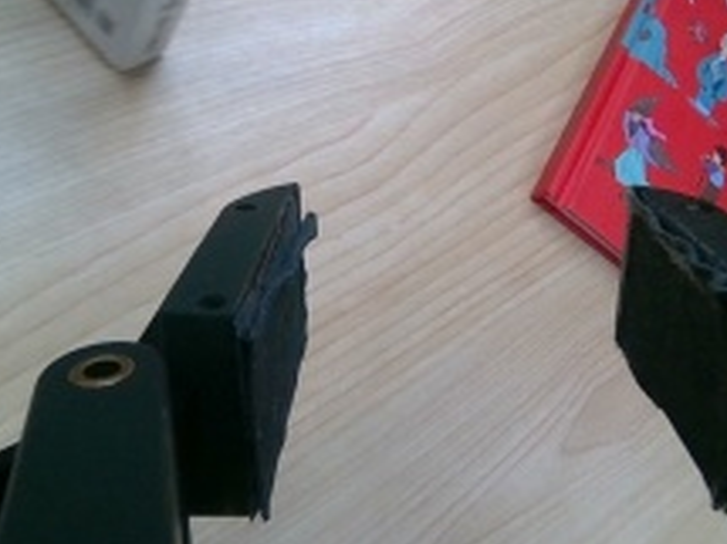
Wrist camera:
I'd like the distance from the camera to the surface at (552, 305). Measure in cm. ~25.6 centimetres
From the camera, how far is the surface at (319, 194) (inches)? ~8.9 inches
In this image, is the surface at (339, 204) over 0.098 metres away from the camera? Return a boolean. true
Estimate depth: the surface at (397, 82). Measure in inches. ~9.5 inches
